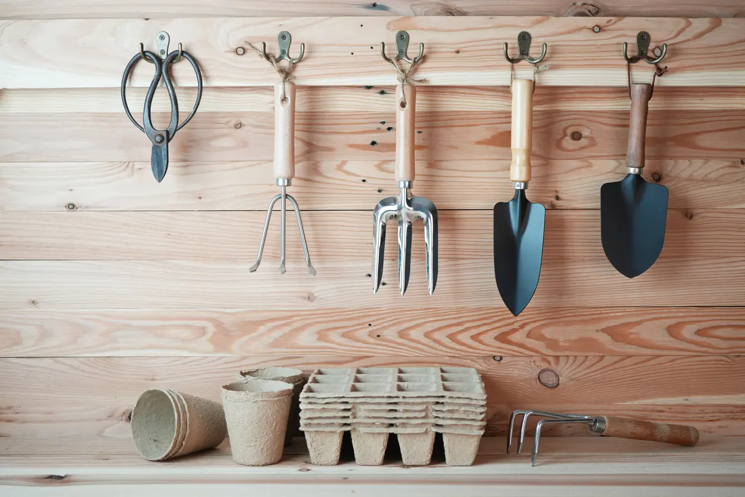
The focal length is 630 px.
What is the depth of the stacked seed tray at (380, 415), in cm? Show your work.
Opposite edges: (299, 416), (486, 416)
Real span parallel to the image plane: about 29.9 cm
Span in pixels = 486 - 299 = 187 px
Distance = focal length * real span / span in pixels = 630 * 29.9 / 187 = 100.7 cm
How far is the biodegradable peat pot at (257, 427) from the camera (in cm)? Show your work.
Opposite edges: (257, 378), (257, 466)
Real span parallel to the image plane: about 14.1 cm
Span in pixels = 466 - 378 = 88 px
Distance = focal length * real span / span in pixels = 630 * 14.1 / 88 = 100.9 cm
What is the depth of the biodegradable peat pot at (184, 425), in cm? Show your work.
Opposite edges: (130, 426), (226, 426)
Real span parallel to the image plane: about 16.4 cm
Span in pixels = 226 - 130 = 96 px
Distance = focal length * real span / span in pixels = 630 * 16.4 / 96 = 107.6 cm
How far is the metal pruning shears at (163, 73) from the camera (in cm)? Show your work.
Opposite edges: (164, 31), (158, 181)
Real span parallel to the image plane: about 26.8 cm
Span in pixels = sqrt((164 - 158)^2 + (181 - 31)^2) = 150 px
Distance = focal length * real span / span in pixels = 630 * 26.8 / 150 = 112.6 cm
